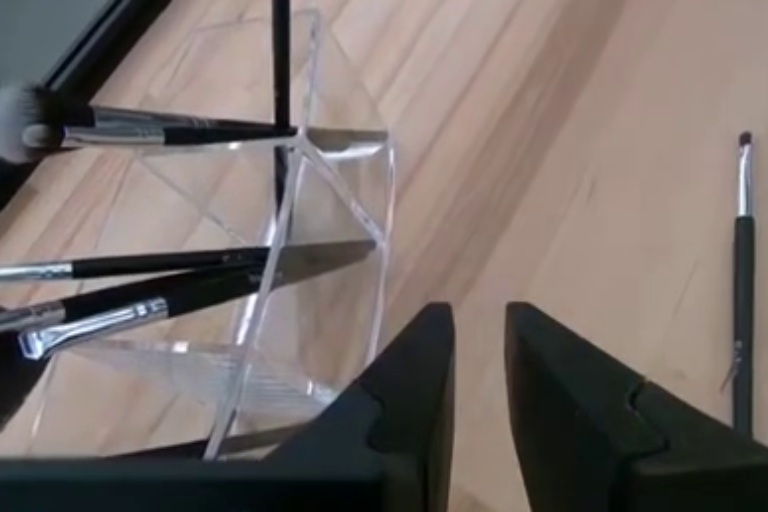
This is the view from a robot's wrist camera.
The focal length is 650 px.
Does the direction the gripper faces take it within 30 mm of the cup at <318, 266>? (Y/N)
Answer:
N
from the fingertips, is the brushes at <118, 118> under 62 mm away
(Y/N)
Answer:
N
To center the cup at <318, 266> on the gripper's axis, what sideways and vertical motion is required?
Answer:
4.9 cm left, 4.0 cm down
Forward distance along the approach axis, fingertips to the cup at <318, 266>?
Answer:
12.1 cm
